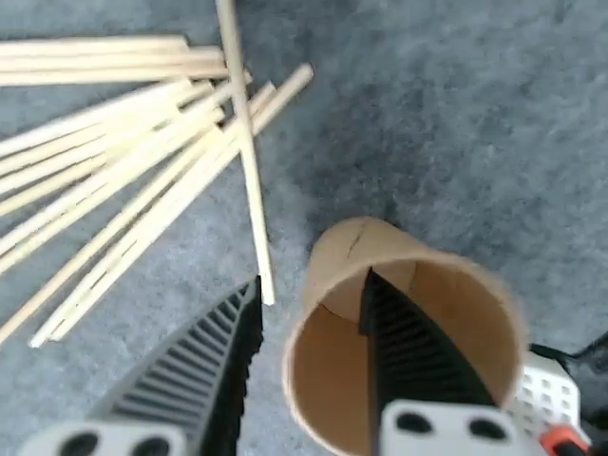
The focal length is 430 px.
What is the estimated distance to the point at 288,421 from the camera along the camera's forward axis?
24.6cm

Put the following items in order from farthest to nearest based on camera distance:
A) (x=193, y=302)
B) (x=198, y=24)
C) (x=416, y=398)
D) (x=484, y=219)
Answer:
(x=193, y=302), (x=484, y=219), (x=198, y=24), (x=416, y=398)

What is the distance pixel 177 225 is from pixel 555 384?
197mm

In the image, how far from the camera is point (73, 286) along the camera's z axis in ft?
0.740

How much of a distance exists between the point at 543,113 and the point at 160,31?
0.547 ft

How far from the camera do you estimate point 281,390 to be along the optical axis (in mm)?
241

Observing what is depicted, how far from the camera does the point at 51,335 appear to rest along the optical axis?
23.6 centimetres

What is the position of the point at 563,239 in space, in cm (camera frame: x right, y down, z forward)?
(12.3, 0.5, 20.3)

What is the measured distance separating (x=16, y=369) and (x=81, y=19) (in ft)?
0.638

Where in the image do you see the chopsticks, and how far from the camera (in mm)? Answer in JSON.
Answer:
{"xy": [124, 142], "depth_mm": 196}

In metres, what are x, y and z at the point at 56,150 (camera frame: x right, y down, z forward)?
(-0.114, -0.036, 0.199)

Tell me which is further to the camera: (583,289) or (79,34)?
(583,289)

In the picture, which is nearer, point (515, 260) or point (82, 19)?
point (82, 19)

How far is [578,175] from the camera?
7.58 inches

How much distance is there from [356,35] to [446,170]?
71 millimetres

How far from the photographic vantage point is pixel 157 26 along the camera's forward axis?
0.181 meters

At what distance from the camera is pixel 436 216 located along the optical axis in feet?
0.662

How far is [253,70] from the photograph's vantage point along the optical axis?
18.5 cm
